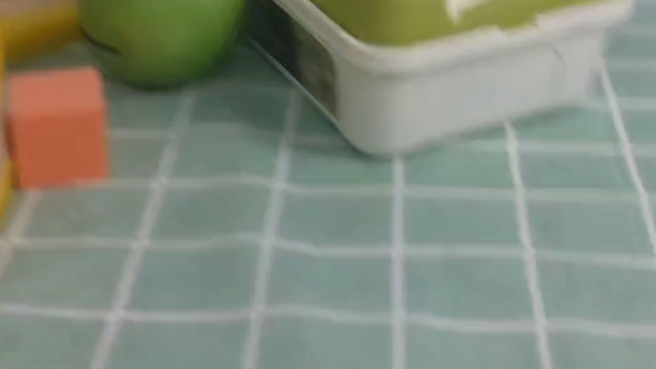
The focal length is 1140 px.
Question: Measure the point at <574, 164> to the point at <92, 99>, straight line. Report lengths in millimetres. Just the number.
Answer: 197

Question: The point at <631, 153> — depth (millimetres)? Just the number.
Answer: 482

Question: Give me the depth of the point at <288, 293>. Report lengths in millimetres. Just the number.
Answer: 403

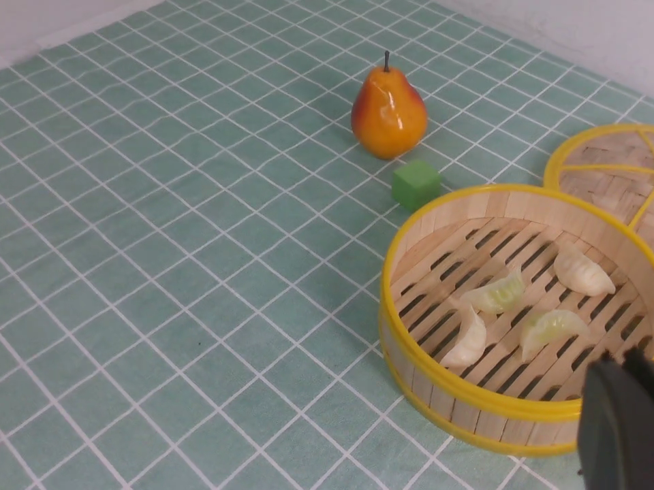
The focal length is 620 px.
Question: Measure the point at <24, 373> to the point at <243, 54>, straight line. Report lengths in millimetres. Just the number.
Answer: 485

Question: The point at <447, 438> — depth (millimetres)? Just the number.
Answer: 455

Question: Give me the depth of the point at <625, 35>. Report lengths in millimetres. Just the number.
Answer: 724

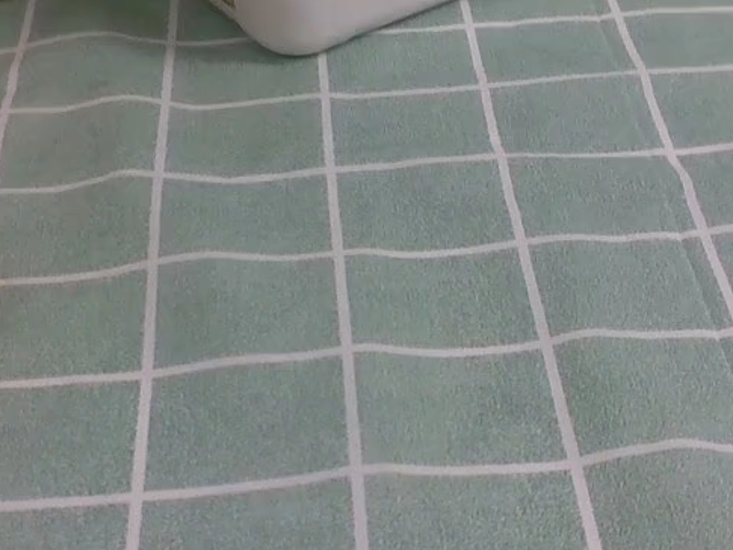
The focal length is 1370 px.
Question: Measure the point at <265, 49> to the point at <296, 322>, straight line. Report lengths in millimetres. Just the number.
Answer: 138

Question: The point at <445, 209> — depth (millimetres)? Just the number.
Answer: 374

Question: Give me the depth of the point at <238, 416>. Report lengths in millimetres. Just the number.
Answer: 313

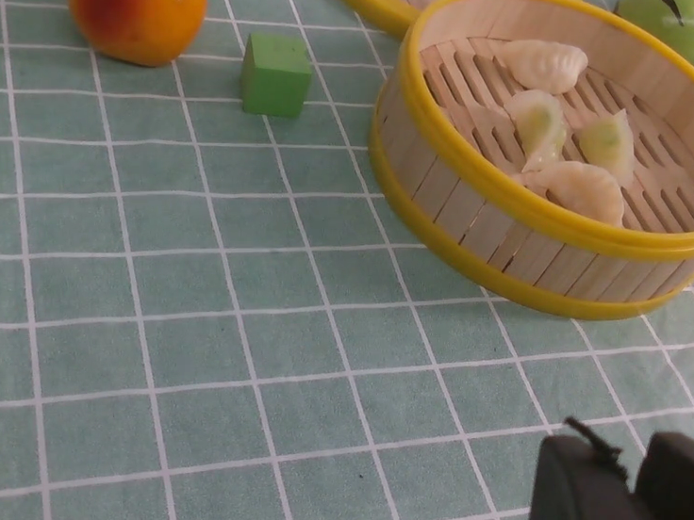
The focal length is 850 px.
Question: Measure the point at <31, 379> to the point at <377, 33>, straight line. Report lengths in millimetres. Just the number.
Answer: 373

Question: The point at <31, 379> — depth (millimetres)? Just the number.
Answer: 357

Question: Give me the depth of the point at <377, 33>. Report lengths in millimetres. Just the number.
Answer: 619

